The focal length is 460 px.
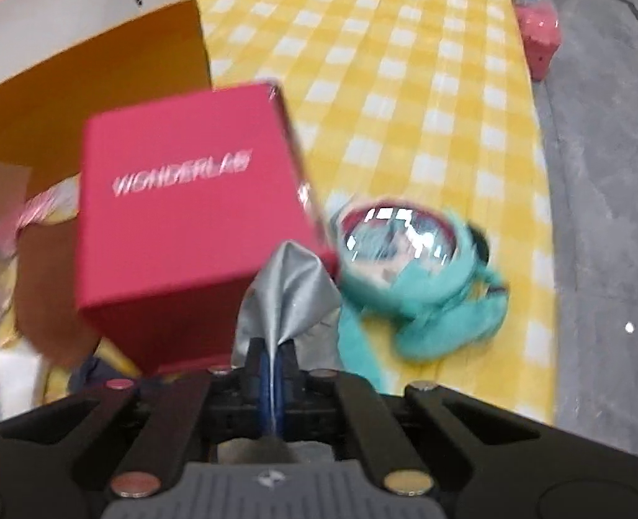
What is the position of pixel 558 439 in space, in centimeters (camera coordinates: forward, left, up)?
(7.0, -4.3, -3.2)

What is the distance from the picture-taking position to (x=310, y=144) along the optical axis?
36.6 cm

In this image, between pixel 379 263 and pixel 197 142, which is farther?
pixel 379 263

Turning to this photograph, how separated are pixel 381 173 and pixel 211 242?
0.654 feet

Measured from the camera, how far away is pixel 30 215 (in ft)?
1.049

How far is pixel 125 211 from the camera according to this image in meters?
0.194

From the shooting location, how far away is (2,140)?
0.272m

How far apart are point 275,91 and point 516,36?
39.8 cm

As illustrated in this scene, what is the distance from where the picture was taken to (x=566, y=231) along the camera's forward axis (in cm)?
82.3

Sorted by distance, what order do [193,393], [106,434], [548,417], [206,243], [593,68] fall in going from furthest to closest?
[593,68] → [548,417] → [206,243] → [193,393] → [106,434]

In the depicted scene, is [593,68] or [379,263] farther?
[593,68]

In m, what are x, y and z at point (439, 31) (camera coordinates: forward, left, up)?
(0.465, -0.140, 0.252)

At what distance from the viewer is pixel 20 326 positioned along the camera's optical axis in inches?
10.57

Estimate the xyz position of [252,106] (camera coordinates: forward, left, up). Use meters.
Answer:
(0.228, 0.033, 0.078)

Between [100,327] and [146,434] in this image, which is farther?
[100,327]

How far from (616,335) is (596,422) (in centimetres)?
16.8

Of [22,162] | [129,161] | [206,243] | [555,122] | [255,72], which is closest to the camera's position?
[206,243]

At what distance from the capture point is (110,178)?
0.203 m

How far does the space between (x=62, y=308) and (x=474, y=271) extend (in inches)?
10.66

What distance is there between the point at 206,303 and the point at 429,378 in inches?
5.91

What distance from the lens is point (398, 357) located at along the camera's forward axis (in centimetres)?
28.2

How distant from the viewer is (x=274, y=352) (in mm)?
135

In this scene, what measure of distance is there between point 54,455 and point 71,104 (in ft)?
1.009
